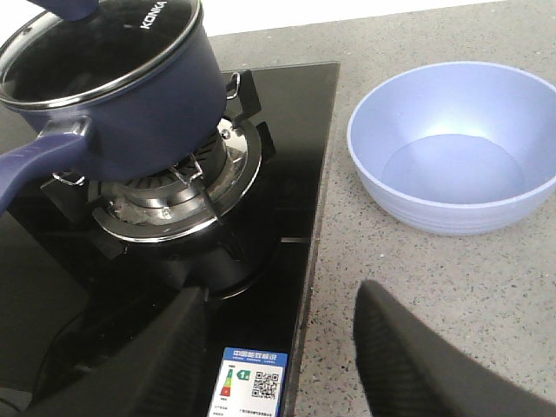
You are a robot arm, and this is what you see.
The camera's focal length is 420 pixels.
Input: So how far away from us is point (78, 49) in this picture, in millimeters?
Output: 304 millimeters.
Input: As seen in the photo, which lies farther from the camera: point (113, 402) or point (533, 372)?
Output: Point (533, 372).
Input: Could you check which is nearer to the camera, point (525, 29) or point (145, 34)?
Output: Point (145, 34).
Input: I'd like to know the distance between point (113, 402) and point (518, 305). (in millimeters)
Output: 284 millimeters.
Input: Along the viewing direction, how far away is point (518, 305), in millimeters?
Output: 281 millimeters.
